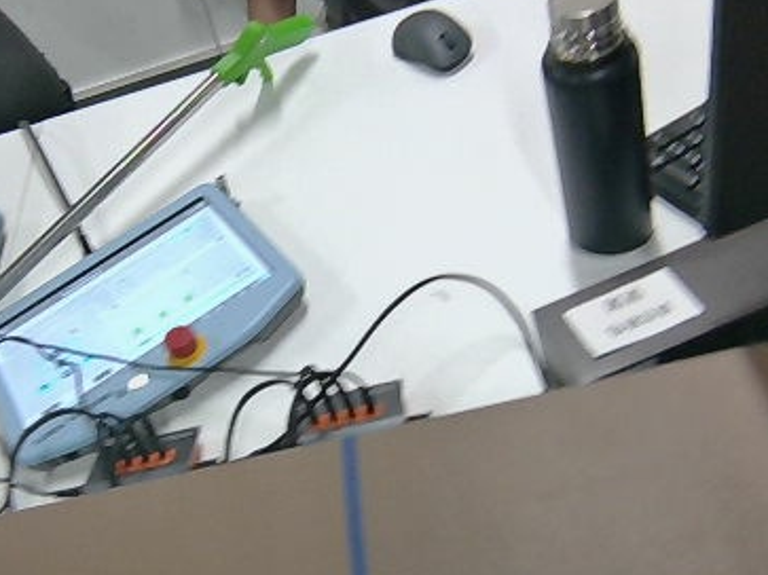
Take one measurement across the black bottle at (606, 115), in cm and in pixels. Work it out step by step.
Real size: about 6.3 cm
Edge pixels: (554, 120), (642, 112)
Size in the image = sqrt((642 - 554)^2 + (120 - 112)^2) = 88 px
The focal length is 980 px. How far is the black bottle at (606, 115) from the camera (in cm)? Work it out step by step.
Depth = focal length * real size / size in the image = 980 * 6.3 / 88 = 70.2 cm
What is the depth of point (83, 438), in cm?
80.9
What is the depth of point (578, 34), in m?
0.68
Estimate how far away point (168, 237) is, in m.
0.96
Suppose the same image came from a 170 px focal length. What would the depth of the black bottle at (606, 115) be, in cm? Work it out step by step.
Depth = focal length * real size / size in the image = 170 * 6.3 / 88 = 12.2 cm
